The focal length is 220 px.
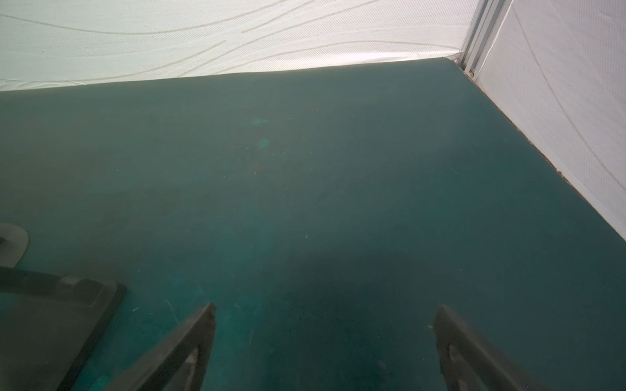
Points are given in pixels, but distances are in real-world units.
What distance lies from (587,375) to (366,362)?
128mm

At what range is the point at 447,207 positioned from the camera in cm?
19.7

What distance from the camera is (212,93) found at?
0.342m

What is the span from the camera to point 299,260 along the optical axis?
18.0 cm

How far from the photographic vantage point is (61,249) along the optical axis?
203 millimetres

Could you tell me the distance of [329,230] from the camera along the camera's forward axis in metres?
0.193

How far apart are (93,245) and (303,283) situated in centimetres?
18.6

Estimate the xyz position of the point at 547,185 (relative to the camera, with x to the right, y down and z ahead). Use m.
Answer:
(0.225, -0.009, 0.201)

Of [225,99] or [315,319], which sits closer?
[315,319]

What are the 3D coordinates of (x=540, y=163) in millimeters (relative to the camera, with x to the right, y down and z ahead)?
(236, -31, 218)

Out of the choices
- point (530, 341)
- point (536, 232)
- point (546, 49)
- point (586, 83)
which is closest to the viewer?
point (530, 341)

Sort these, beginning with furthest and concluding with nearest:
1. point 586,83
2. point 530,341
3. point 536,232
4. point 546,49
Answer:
point 546,49 > point 586,83 > point 536,232 > point 530,341

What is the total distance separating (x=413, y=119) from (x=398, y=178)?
99 millimetres

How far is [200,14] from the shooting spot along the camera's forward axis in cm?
32.6

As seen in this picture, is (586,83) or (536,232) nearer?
(536,232)

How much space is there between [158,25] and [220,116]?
17.2 cm

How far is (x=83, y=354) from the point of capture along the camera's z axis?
0.499 ft

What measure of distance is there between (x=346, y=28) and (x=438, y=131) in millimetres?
221

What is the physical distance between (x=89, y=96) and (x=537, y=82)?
2.104ft

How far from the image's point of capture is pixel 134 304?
171 millimetres

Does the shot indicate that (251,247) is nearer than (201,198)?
Yes

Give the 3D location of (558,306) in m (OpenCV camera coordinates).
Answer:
(0.167, 0.071, 0.145)

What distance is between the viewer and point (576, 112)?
232mm
